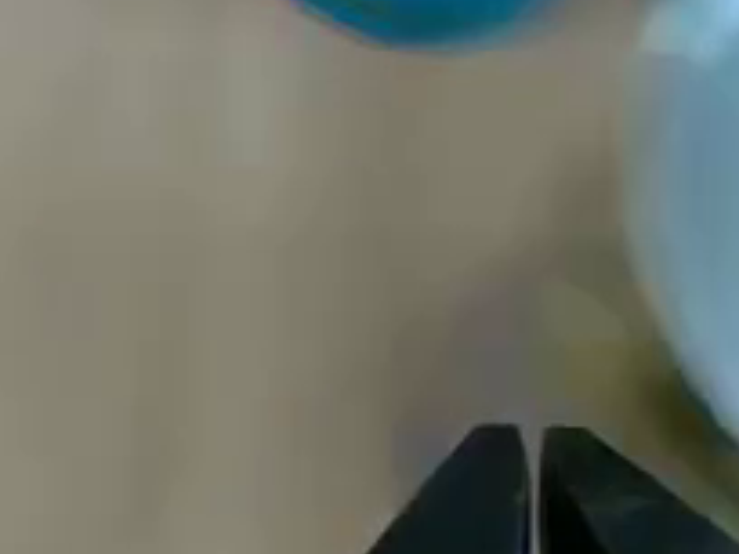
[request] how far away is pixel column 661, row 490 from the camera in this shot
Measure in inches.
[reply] 3.5 inches.
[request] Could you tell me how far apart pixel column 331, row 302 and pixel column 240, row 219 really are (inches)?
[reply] 0.8 inches.
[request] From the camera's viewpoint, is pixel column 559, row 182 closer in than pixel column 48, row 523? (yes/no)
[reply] No.
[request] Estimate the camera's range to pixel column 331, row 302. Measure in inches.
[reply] 7.7 inches.
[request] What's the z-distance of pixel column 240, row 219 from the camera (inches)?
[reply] 7.8 inches.
